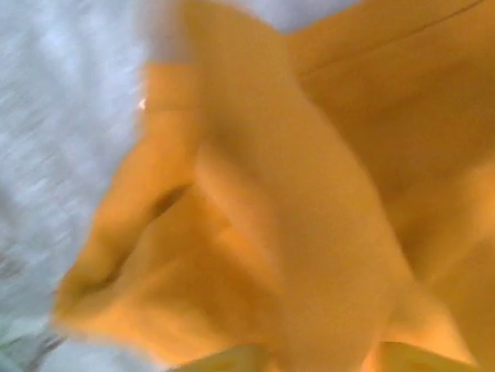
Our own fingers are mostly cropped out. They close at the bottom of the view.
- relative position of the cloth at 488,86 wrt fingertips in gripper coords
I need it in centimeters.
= 5.9 to the right / 4.3 up / 8.5 forward
